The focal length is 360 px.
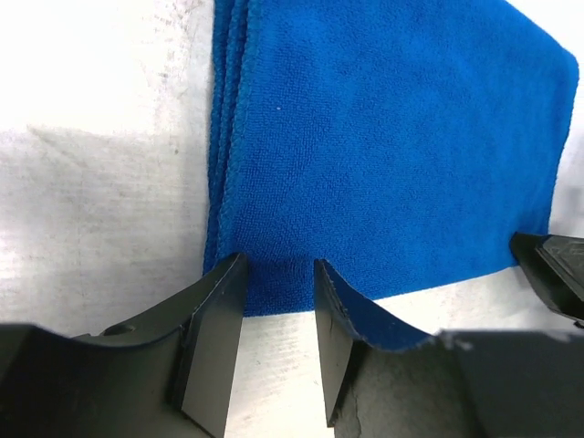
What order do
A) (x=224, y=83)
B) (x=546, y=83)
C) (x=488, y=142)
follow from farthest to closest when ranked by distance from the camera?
(x=546, y=83) > (x=488, y=142) > (x=224, y=83)

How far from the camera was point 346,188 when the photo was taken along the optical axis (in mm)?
177

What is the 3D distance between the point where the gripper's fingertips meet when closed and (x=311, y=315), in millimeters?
50

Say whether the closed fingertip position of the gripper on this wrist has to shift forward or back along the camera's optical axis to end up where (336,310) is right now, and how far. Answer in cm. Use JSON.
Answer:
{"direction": "back", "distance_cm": 6.1}

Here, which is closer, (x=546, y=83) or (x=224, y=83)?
(x=224, y=83)

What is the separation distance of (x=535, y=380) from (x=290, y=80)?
140 millimetres

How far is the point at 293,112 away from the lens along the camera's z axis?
15.3 centimetres

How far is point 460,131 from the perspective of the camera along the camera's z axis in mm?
222

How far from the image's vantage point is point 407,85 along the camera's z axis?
0.188 meters

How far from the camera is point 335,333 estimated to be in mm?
82

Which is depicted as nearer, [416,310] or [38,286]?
[38,286]

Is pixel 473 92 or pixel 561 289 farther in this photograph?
pixel 561 289

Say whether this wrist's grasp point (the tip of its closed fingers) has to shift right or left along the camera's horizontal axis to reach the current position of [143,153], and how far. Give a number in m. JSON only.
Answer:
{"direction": "left", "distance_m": 0.046}

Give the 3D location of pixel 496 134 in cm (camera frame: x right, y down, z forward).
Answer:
(14.3, -6.1, 24.6)

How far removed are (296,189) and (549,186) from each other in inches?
10.70

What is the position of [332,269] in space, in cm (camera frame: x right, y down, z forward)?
(1.5, 1.6, 12.6)

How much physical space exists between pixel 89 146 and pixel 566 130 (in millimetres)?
363

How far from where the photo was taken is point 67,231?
11.6cm

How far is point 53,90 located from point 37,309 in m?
0.069

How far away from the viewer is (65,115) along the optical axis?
0.361 feet

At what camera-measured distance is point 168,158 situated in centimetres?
13.0

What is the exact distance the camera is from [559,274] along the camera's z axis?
25.3 centimetres

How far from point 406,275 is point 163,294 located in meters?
0.144

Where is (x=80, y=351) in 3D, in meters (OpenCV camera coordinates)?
(-0.024, 0.015, 0.041)

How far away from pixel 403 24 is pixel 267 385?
0.193 metres

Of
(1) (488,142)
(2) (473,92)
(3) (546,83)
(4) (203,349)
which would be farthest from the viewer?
(3) (546,83)

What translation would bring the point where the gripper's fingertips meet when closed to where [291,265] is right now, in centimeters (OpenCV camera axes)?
(0.6, 0.3, 1.9)
